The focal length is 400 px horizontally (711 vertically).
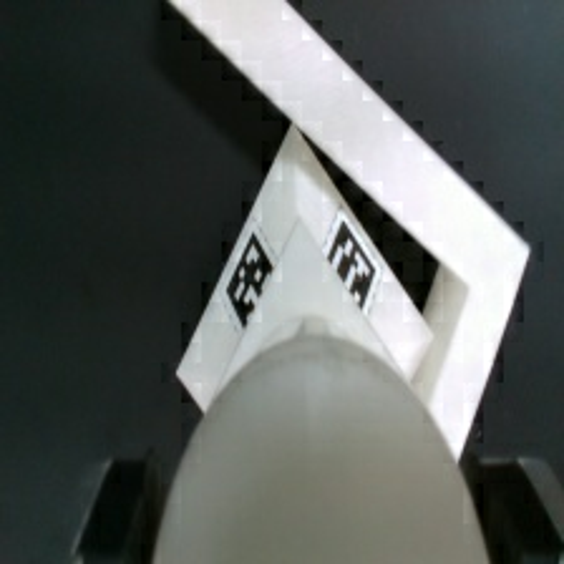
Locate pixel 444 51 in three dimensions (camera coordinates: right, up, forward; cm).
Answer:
(7.4, 5.9, 18.7)

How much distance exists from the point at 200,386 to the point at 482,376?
0.419 ft

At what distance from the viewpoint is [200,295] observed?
7.67 inches

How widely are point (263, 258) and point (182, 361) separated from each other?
47 millimetres

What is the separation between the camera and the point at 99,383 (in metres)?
0.197

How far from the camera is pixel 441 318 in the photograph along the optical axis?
0.608 ft

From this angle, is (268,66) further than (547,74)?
No

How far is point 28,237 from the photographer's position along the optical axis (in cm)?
18.7

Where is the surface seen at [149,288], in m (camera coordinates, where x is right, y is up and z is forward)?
(-0.066, -0.003, 0.193)

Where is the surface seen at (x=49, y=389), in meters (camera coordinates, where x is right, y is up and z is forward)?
(-0.116, -0.031, 0.196)

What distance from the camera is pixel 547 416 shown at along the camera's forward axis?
0.701ft

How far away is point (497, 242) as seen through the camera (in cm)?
17.0

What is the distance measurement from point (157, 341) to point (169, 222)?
3.4 centimetres

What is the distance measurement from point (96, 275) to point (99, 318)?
12 mm

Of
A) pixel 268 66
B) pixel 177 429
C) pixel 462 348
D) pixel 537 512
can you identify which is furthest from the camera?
pixel 177 429

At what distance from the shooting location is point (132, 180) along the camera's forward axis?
0.186 meters

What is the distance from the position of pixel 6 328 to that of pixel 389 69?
0.640 ft

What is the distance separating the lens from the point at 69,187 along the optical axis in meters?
0.185

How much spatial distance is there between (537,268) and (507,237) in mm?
47

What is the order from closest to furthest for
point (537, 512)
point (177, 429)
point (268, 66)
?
point (537, 512) → point (268, 66) → point (177, 429)

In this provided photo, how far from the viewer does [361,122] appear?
6.29 inches

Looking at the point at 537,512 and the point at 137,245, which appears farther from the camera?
the point at 137,245

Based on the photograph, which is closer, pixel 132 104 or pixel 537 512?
pixel 537 512
